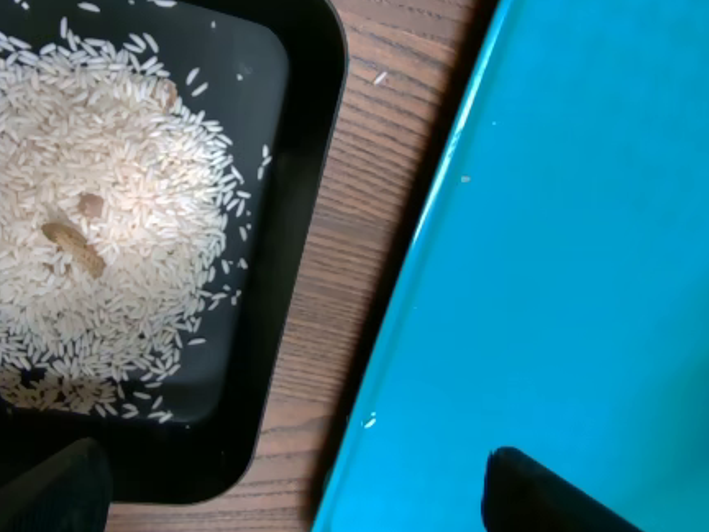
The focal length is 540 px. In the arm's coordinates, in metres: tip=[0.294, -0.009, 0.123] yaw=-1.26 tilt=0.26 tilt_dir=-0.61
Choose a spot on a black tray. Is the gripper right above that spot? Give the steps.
Black tray: pixel (263, 311)
Going straight down, the gripper lands at: (230, 268)
Error right in the image ≈ 0.011 m
Error up in the image ≈ -0.014 m
Image right, in the arm's axes = (cos(yaw), sin(yaw)) = (cos(-1.26), sin(-1.26)) = (0.306, -0.952)
Image up, in the arm's axes = (-sin(yaw), cos(yaw)) = (0.952, 0.306)
Move = error right × image right + error up × image up = 0.011 × (0.306, -0.952) + (-0.014) × (0.952, 0.306) = (-0.010, -0.015) m
Goal = tip + move = (0.294, -0.009) + (-0.010, -0.015) = (0.284, -0.024) m
Distance to move = √((-0.010)² + (-0.015)²) = 0.018 m
Lined up (within 0.02 m)? 0.018 < 0.02, so yes
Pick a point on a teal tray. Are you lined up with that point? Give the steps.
Teal tray: pixel (560, 229)
Going straight down, the gripper lands at: (230, 268)
Error right in the image ≈ 0.152 m
Error up in the image ≈ 0.011 m
Image right, in the arm's axes = (cos(yaw), sin(yaw)) = (cos(-1.26), sin(-1.26)) = (0.306, -0.952)
Image up, in the arm's axes = (-sin(yaw), cos(yaw)) = (0.952, 0.306)
Move = error right × image right + error up × image up = 0.152 × (0.306, -0.952) + 0.011 × (0.952, 0.306) = (0.057, -0.141) m
Goal = tip + move = (0.294, -0.009) + (0.057, -0.141) = (0.351, -0.150) m
Distance to move = √(0.057² + (-0.141)²) = 0.152 m
Lined up (within 0.02 m)? 0.152 ≥ 0.02, so no
